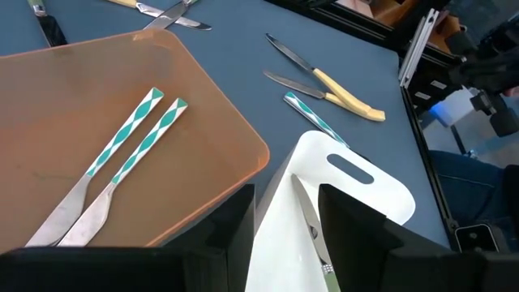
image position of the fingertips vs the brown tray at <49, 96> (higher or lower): Lower.
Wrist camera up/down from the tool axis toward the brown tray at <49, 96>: Up.
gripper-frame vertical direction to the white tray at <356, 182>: Down.
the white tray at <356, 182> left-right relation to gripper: Right.
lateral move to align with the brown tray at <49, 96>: 8.2 in left.
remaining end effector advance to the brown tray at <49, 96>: 5.7 in.
